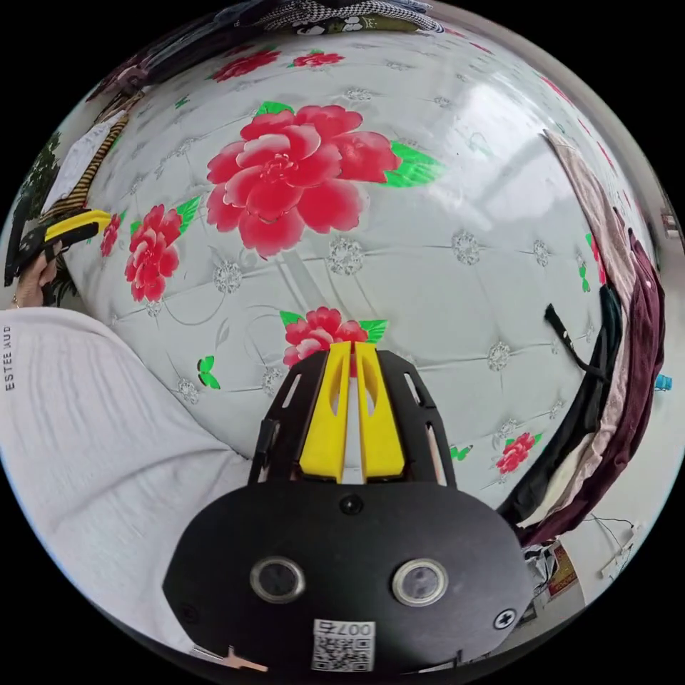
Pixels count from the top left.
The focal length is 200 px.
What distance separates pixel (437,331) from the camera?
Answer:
15.7 centimeters
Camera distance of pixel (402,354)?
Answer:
16.7 centimeters
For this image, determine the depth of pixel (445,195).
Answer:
13.1 centimeters
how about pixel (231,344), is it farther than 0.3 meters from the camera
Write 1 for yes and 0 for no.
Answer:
0
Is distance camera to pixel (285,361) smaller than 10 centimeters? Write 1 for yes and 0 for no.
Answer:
0
